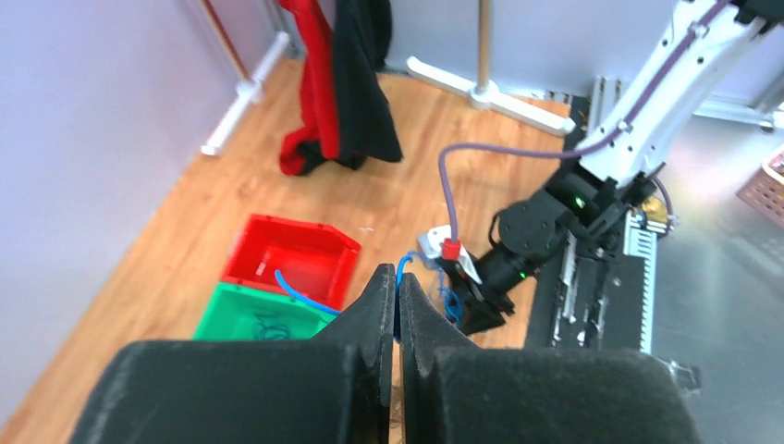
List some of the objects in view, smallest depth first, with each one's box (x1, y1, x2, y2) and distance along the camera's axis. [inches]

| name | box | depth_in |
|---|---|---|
| red and black cloth | [279, 0, 402, 176] | 20.7 |
| green plastic bin | [193, 283, 336, 340] | 24.8 |
| red plastic bin | [221, 215, 361, 310] | 26.6 |

